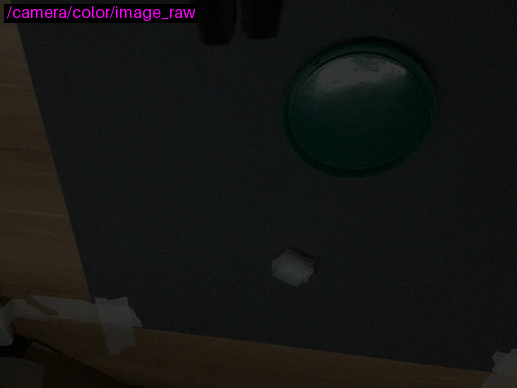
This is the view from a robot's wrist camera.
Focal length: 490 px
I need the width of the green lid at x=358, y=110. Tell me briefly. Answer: Around 8.7 cm, I'd say.
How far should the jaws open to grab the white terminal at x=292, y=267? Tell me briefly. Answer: Maybe 3.0 cm.
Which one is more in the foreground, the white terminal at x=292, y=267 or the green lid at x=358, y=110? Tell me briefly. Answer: Closer: the green lid
